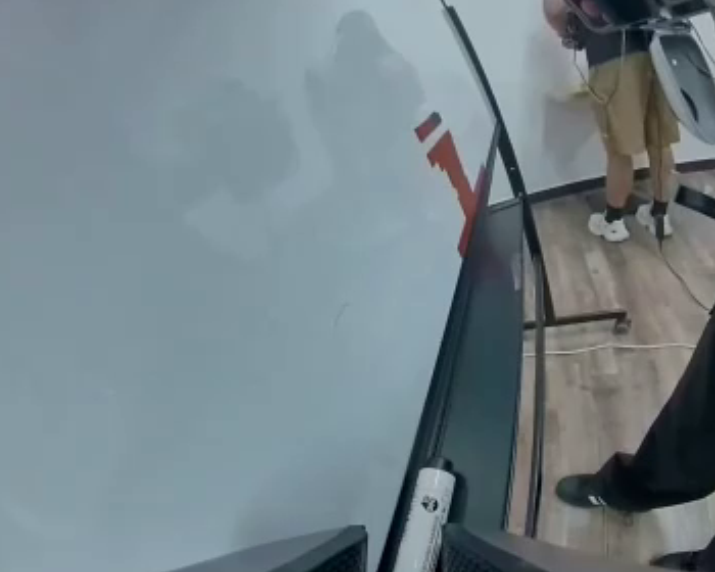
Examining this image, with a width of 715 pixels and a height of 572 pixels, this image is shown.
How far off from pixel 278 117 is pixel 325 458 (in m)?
0.129

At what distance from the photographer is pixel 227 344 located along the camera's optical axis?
83mm

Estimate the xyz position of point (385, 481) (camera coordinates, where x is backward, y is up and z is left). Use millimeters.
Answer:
(-114, -83, -10)

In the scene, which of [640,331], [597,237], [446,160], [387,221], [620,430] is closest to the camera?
[387,221]

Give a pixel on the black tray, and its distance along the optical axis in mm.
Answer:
[489,340], 173 mm

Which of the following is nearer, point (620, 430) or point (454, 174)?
point (454, 174)

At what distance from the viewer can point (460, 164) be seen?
1.039ft

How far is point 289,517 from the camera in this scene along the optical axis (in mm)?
76

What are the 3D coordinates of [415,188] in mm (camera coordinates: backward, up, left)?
(-208, 66, -37)

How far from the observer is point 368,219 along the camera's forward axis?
0.154 metres

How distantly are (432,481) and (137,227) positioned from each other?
0.450 ft

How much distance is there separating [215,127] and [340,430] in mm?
110

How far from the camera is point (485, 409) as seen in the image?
0.136 meters

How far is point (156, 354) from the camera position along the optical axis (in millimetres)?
66

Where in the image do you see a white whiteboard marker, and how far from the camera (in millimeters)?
[432, 497], 108 millimeters

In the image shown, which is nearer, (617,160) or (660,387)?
(660,387)

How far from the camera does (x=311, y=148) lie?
133mm

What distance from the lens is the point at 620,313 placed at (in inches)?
35.37

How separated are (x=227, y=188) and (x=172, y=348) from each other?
5.1cm
